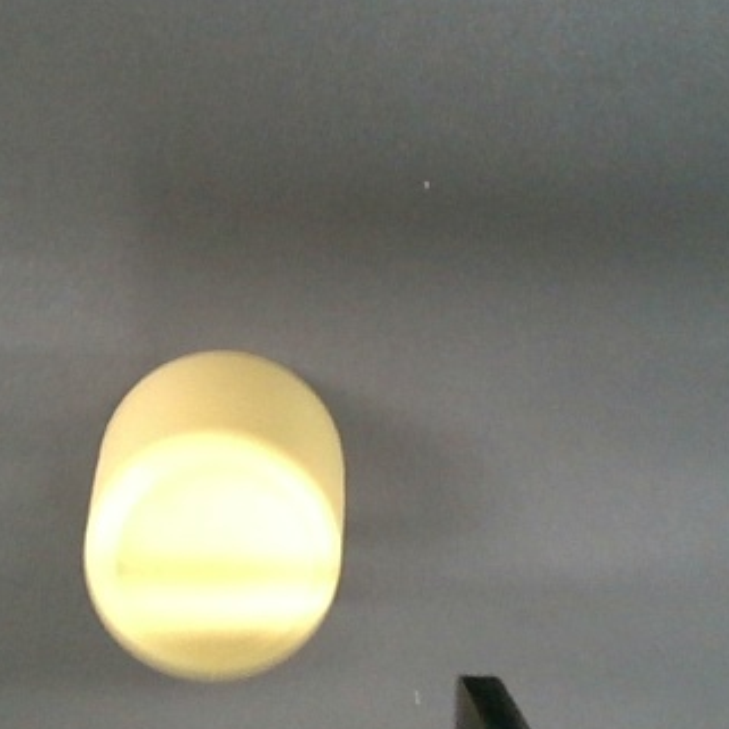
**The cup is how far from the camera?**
18.6 centimetres

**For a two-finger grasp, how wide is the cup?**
5.6 centimetres

